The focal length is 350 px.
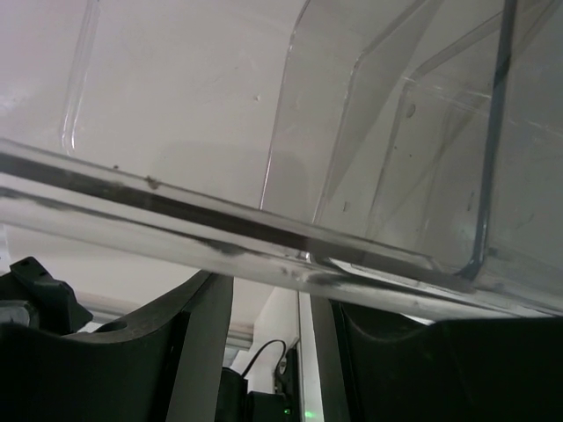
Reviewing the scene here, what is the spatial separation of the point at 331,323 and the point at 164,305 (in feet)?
0.137

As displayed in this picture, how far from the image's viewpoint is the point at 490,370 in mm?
30

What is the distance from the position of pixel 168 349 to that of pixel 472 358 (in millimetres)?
53

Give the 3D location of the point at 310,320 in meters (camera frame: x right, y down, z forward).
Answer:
(0.041, 0.164, 0.532)

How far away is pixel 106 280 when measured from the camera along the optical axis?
74.7 cm

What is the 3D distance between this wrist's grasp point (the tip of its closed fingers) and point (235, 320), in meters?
0.753

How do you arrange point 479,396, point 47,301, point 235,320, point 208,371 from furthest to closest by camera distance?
point 235,320 > point 47,301 > point 208,371 > point 479,396

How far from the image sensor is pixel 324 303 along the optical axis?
0.095m

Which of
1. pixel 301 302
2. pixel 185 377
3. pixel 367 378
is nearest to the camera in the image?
pixel 367 378

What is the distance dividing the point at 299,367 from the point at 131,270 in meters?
0.420

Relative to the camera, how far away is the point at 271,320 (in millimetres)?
734

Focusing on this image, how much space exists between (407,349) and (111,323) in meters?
0.063

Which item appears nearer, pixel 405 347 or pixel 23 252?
pixel 405 347

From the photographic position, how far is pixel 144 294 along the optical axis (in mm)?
773

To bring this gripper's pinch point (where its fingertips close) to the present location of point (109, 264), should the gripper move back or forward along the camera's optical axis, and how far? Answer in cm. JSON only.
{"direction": "forward", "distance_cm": 57.1}

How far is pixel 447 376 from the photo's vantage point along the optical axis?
0.031 m

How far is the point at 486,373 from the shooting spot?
0.030 metres

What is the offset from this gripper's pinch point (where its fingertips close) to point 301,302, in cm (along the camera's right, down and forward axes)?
(3.6, 13.3, 44.3)

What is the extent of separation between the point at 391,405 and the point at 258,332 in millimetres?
808

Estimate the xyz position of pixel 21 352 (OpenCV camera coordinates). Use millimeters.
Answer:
(-26, 14, 34)

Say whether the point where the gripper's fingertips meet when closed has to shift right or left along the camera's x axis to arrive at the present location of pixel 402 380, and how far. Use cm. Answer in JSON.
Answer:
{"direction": "right", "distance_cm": 2.0}

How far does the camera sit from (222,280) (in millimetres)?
117

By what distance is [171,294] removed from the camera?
0.308 ft

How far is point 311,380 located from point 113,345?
476 millimetres

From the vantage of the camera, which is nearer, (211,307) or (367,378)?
(367,378)

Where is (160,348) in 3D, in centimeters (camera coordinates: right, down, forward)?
(-2.2, 2.4, 6.1)

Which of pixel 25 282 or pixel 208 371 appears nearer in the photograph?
pixel 208 371
